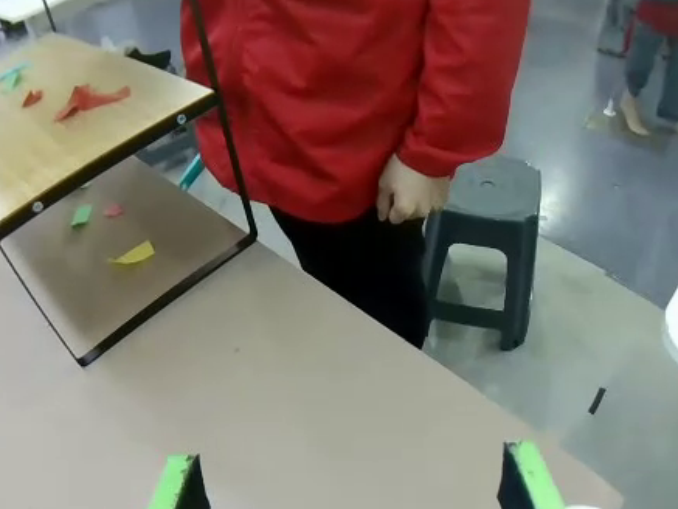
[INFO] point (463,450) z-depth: 37cm
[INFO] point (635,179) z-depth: 197cm
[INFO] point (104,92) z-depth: 46cm
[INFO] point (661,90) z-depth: 210cm
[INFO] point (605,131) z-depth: 222cm
